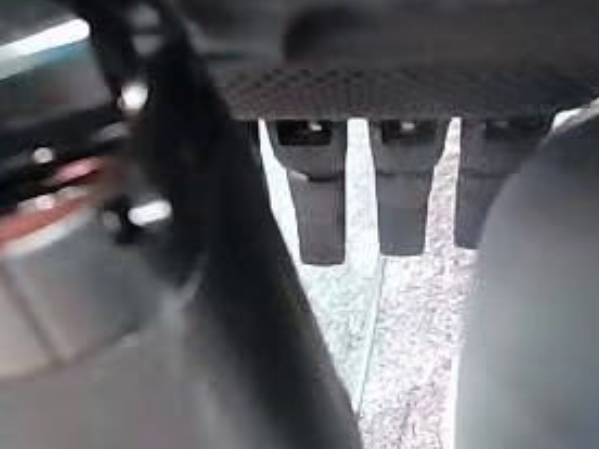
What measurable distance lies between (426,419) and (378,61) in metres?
0.639

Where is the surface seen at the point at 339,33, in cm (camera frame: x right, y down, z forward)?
(0.4, -1.8, 6.5)

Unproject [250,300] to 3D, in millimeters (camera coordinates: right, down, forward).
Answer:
(-5, 8, 66)

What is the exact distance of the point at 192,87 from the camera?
6.3 cm

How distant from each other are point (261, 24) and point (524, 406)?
0.050m

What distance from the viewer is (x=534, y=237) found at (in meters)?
0.089

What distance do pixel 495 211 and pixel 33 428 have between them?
0.068 meters

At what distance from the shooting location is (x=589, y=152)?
0.278 ft

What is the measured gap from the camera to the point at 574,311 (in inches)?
2.86

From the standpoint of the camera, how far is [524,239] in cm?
9.0

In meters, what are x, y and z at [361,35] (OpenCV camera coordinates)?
(0.006, -0.018, 0.066)

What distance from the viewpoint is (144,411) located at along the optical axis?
2.43 inches

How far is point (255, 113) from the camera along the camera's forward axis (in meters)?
0.082

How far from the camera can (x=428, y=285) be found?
0.660 m

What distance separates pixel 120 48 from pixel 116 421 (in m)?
0.034

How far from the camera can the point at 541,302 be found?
0.082m
